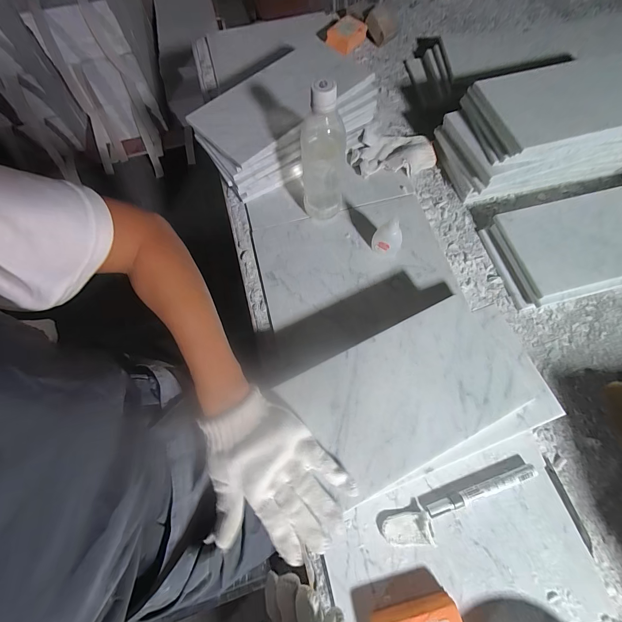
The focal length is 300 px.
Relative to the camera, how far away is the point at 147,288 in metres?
0.318

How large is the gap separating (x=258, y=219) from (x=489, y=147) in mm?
401

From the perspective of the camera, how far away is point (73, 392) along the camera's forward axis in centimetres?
19.8

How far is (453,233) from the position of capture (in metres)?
0.526

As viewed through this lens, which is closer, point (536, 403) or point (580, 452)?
point (536, 403)

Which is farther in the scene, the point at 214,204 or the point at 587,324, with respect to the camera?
the point at 214,204

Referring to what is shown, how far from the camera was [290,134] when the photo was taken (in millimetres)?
493

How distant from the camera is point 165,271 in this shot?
1.022ft

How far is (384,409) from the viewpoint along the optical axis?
34.8 cm

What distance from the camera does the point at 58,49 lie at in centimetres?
119.9

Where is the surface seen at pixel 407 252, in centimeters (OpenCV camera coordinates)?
(16.1, -9.8, 49.6)

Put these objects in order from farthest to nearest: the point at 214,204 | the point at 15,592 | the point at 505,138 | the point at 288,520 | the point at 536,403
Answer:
1. the point at 214,204
2. the point at 505,138
3. the point at 536,403
4. the point at 288,520
5. the point at 15,592

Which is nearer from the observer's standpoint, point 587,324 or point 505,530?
point 505,530

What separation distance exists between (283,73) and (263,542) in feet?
2.467

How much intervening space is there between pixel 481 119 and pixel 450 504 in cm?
57.4

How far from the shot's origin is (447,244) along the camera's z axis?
0.516 m

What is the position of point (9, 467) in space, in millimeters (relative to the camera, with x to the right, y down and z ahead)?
(-156, 81, 153)

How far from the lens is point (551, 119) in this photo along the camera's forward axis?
0.451m

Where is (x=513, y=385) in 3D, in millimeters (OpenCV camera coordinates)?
(241, 89, 351)

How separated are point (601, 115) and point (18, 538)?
77.8 centimetres

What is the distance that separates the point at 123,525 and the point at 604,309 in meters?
0.676

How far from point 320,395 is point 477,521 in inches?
9.88

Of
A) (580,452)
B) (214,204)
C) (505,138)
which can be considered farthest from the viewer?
(214,204)
